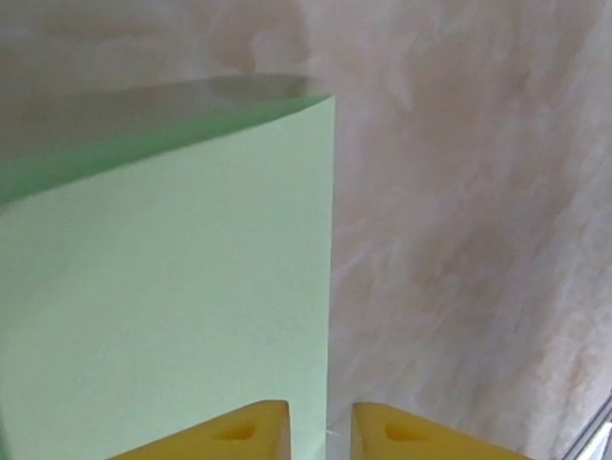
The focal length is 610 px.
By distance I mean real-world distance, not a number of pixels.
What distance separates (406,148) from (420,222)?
0.112 feet

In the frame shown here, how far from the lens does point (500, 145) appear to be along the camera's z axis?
0.820ft

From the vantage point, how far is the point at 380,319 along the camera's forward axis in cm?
22.3

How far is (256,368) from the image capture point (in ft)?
0.586

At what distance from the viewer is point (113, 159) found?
0.122m

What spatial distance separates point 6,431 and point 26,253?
0.039 meters

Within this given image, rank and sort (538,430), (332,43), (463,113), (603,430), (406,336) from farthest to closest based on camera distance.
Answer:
(603,430) > (538,430) > (406,336) > (463,113) > (332,43)

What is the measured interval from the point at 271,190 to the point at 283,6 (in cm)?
4.6

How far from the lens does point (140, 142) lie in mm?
125

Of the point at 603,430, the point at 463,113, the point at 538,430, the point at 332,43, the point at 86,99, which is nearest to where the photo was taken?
the point at 86,99

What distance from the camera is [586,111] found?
31.5 centimetres

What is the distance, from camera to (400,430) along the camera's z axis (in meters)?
0.082

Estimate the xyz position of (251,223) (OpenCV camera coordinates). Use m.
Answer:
(-0.014, -0.002, 0.157)

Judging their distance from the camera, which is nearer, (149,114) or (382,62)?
(149,114)

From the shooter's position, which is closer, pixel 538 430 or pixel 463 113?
pixel 463 113

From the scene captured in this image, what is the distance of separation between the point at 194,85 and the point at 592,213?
12.83 inches

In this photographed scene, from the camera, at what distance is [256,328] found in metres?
0.173

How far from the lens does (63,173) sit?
0.377ft

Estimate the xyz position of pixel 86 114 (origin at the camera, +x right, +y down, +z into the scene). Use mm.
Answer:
(-42, -22, 115)

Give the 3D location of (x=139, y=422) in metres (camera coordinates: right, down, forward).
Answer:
(-0.041, 0.047, 0.151)

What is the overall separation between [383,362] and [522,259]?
117 mm

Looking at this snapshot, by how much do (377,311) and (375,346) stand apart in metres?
0.017

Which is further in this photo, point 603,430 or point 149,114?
point 603,430
